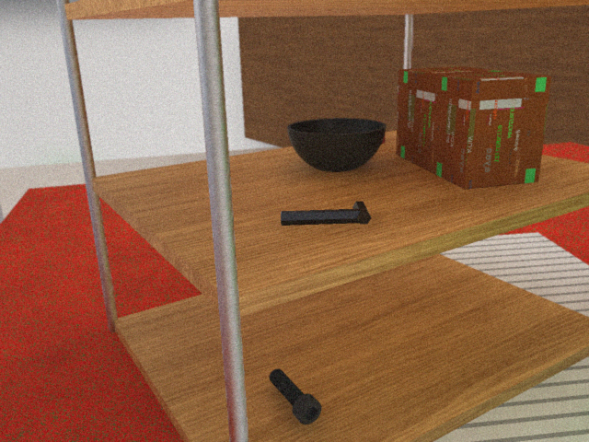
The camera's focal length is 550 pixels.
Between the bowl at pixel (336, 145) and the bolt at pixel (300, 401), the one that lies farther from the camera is the bowl.
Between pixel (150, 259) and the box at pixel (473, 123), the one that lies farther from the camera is pixel (150, 259).
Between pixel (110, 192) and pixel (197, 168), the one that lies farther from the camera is pixel (197, 168).
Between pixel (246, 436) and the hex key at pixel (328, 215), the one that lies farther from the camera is the hex key at pixel (328, 215).
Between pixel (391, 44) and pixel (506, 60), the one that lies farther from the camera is pixel (391, 44).
